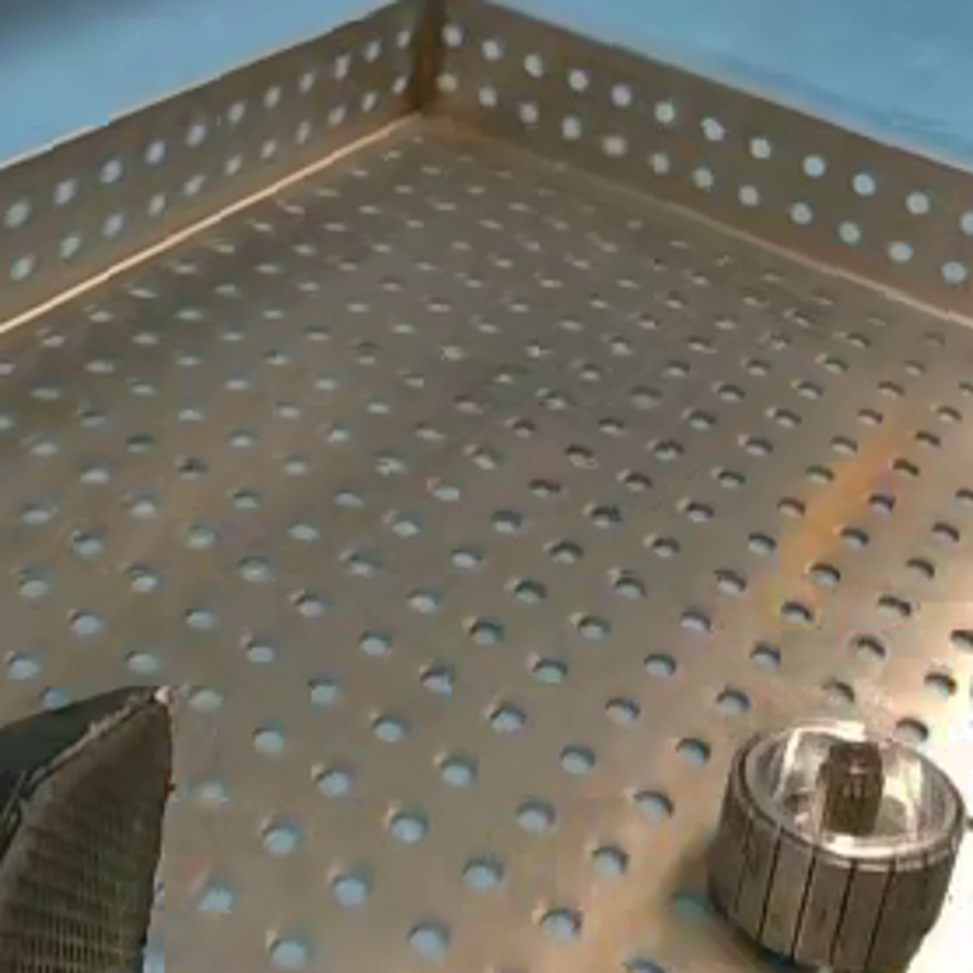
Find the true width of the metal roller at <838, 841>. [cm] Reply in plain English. The real width of the metal roller at <838, 841> is roughly 3 cm.
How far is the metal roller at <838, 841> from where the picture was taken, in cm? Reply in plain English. From the viewpoint of this photo, the metal roller at <838, 841> is 20 cm away.
